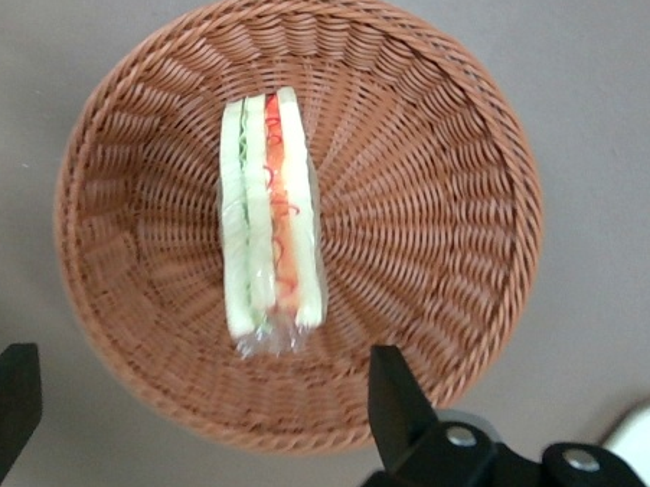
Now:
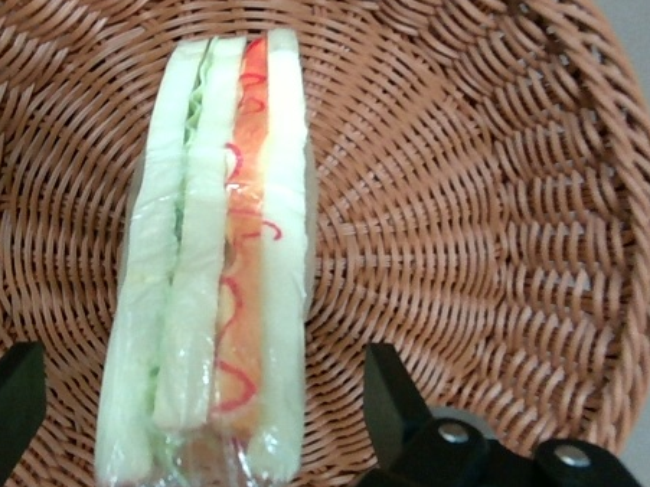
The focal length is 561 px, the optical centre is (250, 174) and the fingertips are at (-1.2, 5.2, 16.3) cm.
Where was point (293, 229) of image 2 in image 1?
[305, 207]
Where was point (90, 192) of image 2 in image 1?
[187, 200]
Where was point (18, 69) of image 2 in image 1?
[135, 136]
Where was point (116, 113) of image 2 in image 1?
[195, 150]
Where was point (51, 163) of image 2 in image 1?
[161, 186]
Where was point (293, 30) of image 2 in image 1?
[291, 87]
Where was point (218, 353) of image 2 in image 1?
[276, 273]
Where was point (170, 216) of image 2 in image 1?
[241, 211]
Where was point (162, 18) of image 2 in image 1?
[212, 88]
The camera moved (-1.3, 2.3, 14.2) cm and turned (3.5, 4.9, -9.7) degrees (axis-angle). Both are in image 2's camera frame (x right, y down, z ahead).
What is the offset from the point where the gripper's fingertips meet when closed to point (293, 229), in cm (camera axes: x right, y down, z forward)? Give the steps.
Match in image 1: (305, 207)
Lens distortion: small
With the camera's turn undone = (305, 207) rotated by (-3.5, -4.9, 9.7) degrees = (248, 246)
Shift in x = 248 − 293 = -45 px
Pixels from centre = 248 − 250 = -2 px
Depth = (focal length × move right − pixels from centre × move ahead) / shift = (561 × (-1.3) − (-2) × 14.2) / (-45) = (-729.3 − (-28.4)) / (-45) = -700.9 / (-45) = 15.6 cm
Right of the camera = (x − centre x) × depth / focal length = (293 − 250) × 15.6 / 561 = 1.2 cm
Down from the camera = (y − centre y) × depth / focal length = (229 − 174) × 15.6 / 561 = 1.5 cm
From the fingertips = (right, down, depth) − fingertips = (1.2, 1.5, 15.6) − (-1.2, 5.2, 16.3) = (2.4, -3.7, -0.7) cm
Is that point where the fingertips would close? no
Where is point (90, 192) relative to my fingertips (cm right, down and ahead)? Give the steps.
Match in image 1: (187, 200)
Lens distortion: small
With the camera's turn undone = (187, 200) rotated by (-3.5, -4.9, 9.7) degrees = (131, 220)
Shift in x = 131 − 90 = 41 px
Pixels from centre = 131 − 250 = -119 px
Depth = (focal length × move right − pixels from centre × move ahead) / shift = (561 × (-1.3) − (-119) × 14.2) / 41 = (-729.3 − (-1689.8)) / 41 = 960.5 / 41 = 23.4 cm
Right of the camera = (x − centre x) × depth / focal length = (90 − 250) × 23.4 / 561 = -6.7 cm
Down from the camera = (y − centre y) × depth / focal length = (192 − 174) × 23.4 / 561 = 0.8 cm
From the fingertips = (right, down, depth) − fingertips = (-6.7, 0.8, 23.4) − (-1.2, 5.2, 16.3) = (-5.5, -4.4, 7.1) cm
Is that point where the fingertips would close? no
